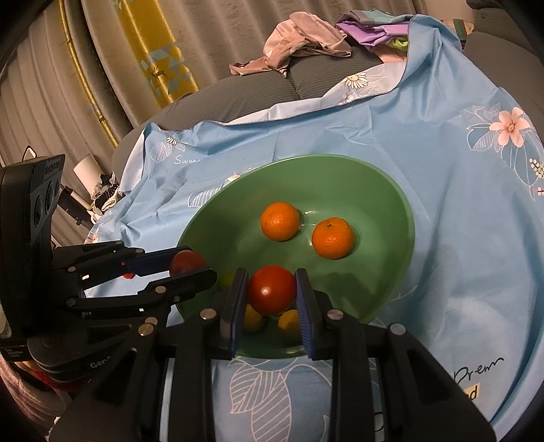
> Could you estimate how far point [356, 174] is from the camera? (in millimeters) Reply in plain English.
That's 192 mm.
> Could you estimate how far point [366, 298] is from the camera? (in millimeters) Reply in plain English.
That's 162 mm.
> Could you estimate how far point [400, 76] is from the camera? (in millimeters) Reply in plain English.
That's 336 mm.
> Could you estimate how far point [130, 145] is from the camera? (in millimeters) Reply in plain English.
That's 619 mm.
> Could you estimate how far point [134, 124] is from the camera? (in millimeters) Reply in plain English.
That's 864 mm.
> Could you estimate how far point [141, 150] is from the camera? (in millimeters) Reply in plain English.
That's 590 mm.
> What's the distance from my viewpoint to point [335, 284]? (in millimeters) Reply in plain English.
Estimated at 187 mm.
